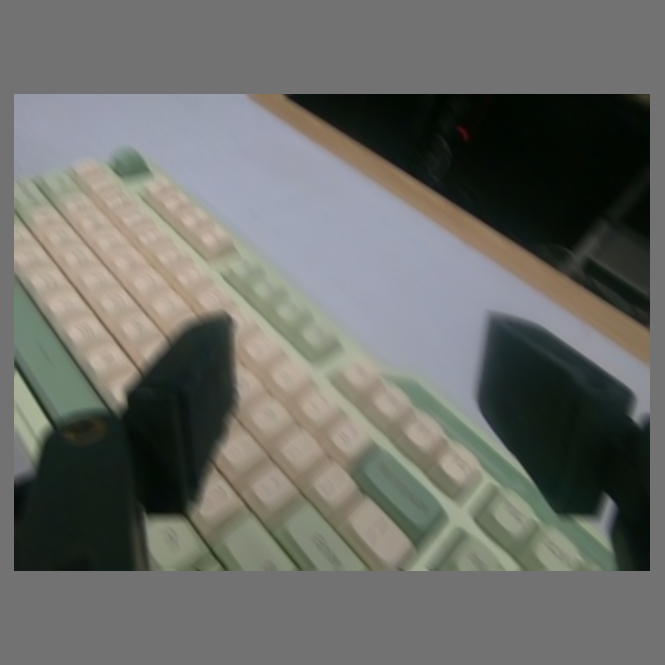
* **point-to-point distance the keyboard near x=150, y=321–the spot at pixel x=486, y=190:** 171.1 cm
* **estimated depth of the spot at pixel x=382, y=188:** 42.8 cm
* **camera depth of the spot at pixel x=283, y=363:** 19.5 cm
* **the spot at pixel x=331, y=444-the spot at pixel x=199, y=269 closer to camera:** the spot at pixel x=331, y=444
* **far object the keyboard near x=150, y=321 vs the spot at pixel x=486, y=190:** the spot at pixel x=486, y=190
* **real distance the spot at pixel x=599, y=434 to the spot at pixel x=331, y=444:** 11.7 cm
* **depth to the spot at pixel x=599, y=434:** 7.2 cm
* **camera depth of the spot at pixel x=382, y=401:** 19.2 cm
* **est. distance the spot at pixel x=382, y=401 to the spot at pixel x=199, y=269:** 11.5 cm
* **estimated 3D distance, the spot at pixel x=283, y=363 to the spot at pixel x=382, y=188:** 29.0 cm
